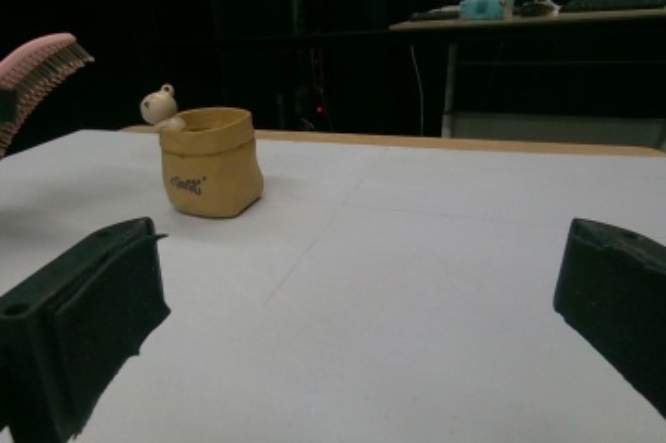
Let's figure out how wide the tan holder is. 76 mm
